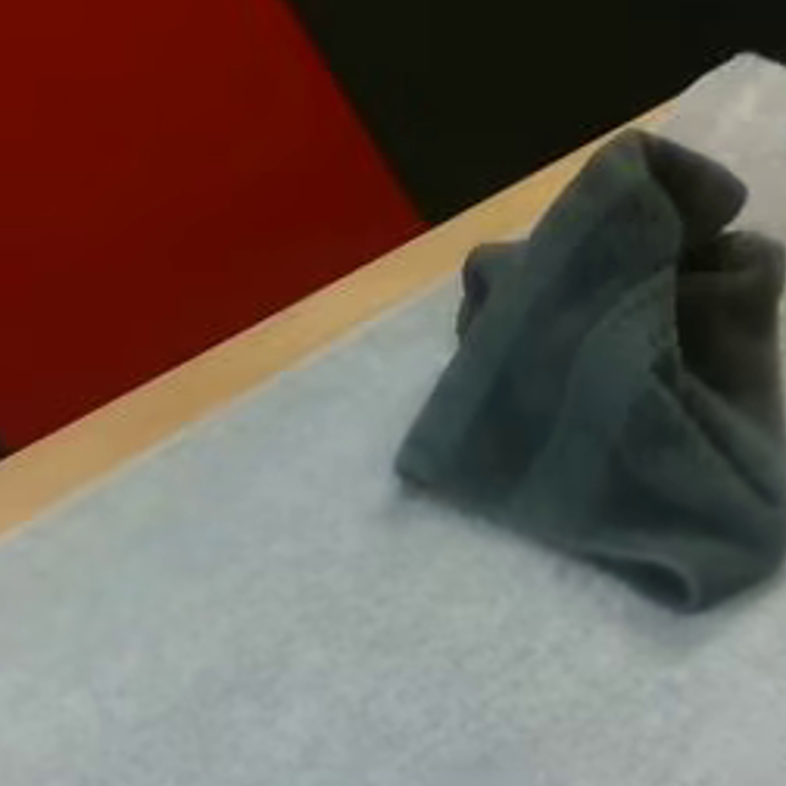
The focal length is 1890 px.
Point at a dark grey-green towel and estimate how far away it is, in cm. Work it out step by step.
Pixel: (600, 419)
Edge pixels: (560, 550), (734, 177)
Span in the image = √((734 - 560)² + (550 - 177)²) = 412 px
True span ≈ 12.3 cm
Distance from the camera = focal length · true span / span in the image = 1890 · 12.3 / 412 = 56.4 cm
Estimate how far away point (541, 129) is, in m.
1.024
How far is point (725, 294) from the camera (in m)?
0.554
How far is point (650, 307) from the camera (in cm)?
53.7
